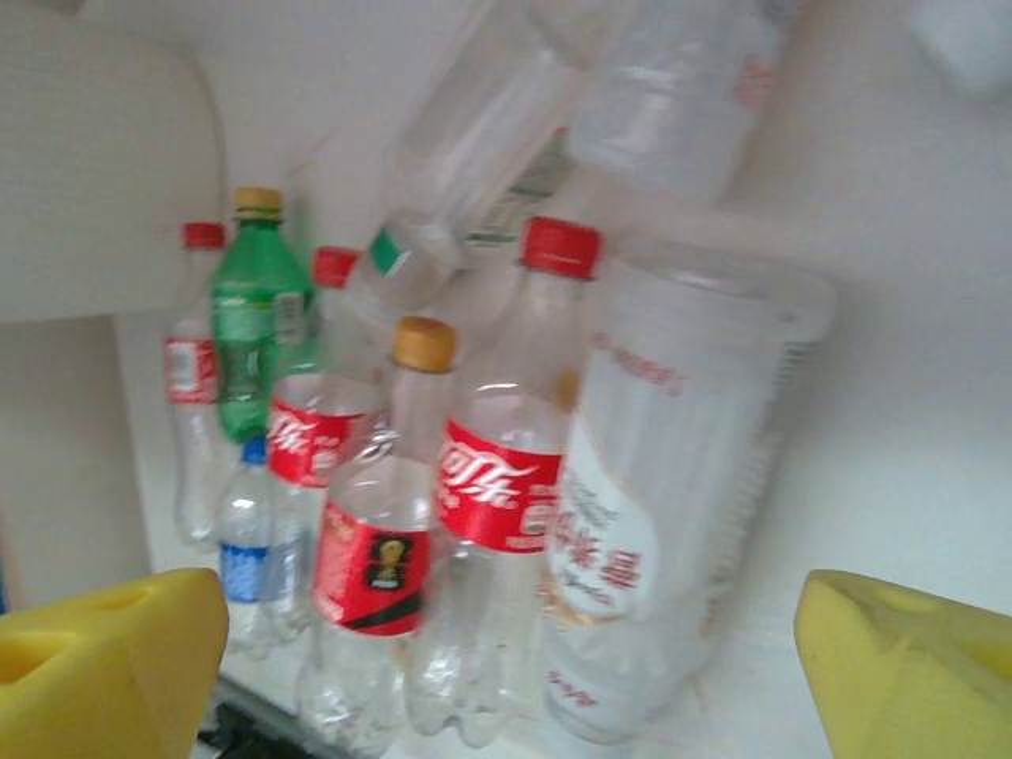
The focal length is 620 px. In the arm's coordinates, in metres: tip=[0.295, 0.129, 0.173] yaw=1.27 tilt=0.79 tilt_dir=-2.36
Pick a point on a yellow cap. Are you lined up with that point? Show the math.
Yellow cap: at (422, 340)
Going straight down, the gripper lands at: (822, 435)
Offset right in the image ≈ -0.156 m
Offset up in the image ≈ 0.028 m
Image right, in the arm's axes = (cos(yaw), sin(yaw)) = (cos(1.27), sin(1.27)) = (0.296, 0.955)
Image up, in the arm's axes = (-sin(yaw), cos(yaw)) = (-0.955, 0.296)
Move = offset right · image right + offset up · image up = -0.156 · (0.296, 0.955) + 0.028 · (-0.955, 0.296) = (-0.073, -0.141) m
Goal = tip + move = (0.295, 0.129) + (-0.073, -0.141) = (0.222, -0.012) m
Distance to move = √((-0.073)² + (-0.141)²) = 0.159 m
Lined up (within 0.02 m)? 0.159 ≥ 0.02, so no
